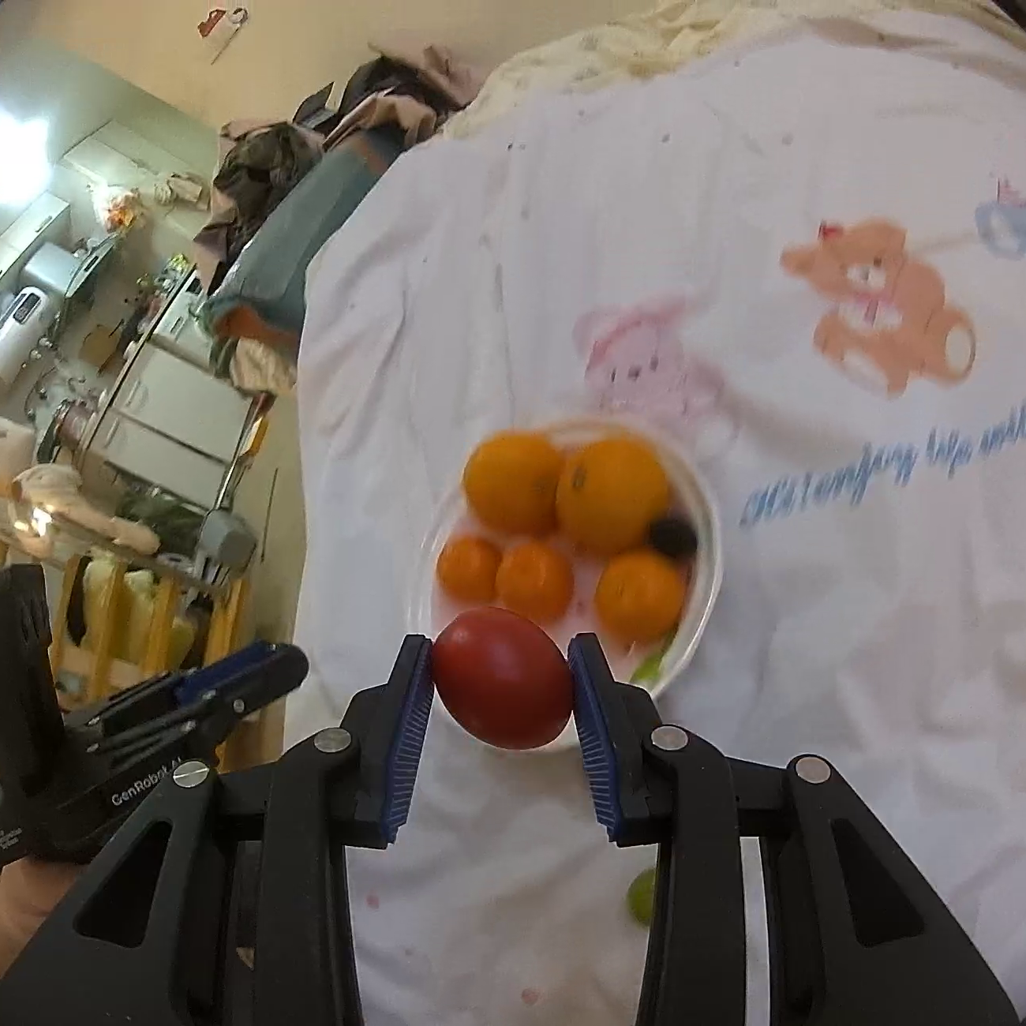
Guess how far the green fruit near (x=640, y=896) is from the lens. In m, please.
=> Around 0.164 m.
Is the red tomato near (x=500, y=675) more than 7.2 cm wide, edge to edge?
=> no
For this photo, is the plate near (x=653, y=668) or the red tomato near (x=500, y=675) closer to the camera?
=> That's the red tomato.
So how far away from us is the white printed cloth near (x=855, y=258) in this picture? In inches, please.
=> The white printed cloth near (x=855, y=258) sits about 8.1 in away.
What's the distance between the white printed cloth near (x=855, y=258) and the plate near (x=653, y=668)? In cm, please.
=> Approximately 27.4 cm.
